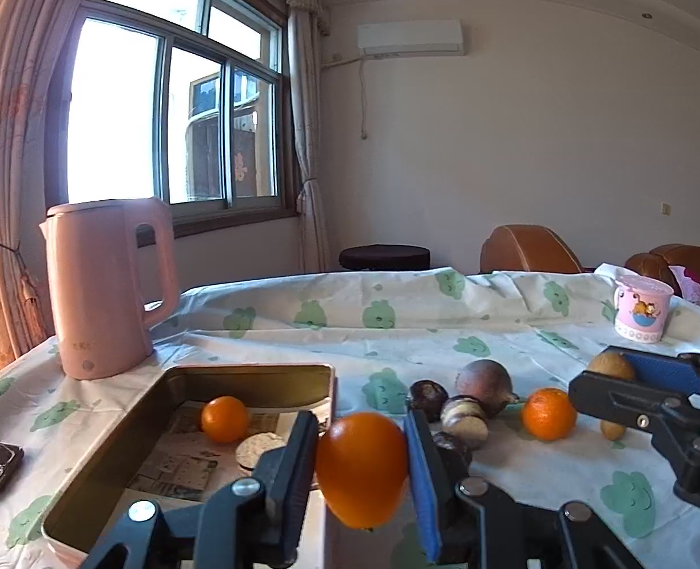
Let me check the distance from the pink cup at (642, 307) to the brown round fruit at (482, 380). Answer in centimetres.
34.4 centimeters.
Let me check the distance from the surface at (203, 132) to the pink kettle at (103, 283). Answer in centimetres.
163.1 centimeters.
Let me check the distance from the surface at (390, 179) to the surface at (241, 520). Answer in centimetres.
265.2 centimeters.
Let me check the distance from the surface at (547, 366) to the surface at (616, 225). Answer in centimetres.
261.6 centimeters.
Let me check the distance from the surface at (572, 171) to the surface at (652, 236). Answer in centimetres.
87.7 centimeters.
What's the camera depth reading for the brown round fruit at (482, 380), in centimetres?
24.9 centimeters.
